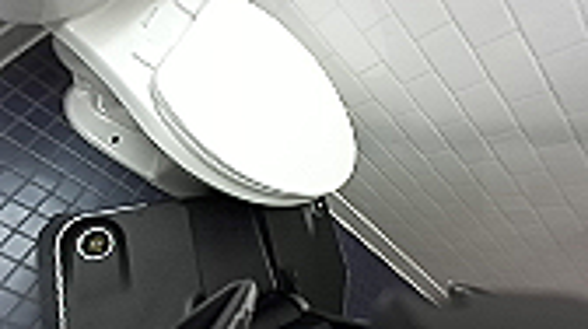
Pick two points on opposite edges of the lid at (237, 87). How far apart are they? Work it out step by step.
Physical span ≈ 41.6 cm
Edges: (178, 42), (348, 172)
Apparent span = √((348 - 178)² + (172 - 42)²) = 214 px
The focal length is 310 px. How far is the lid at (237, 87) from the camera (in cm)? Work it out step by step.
Depth = focal length × physical span / apparent span = 310 × 41.6 / 214 = 60.3 cm
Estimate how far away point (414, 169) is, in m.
0.940
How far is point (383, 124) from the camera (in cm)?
84.4
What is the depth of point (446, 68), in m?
0.659
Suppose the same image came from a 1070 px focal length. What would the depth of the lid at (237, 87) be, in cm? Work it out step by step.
Depth = focal length × physical span / apparent span = 1070 × 41.6 / 214 = 208.0 cm
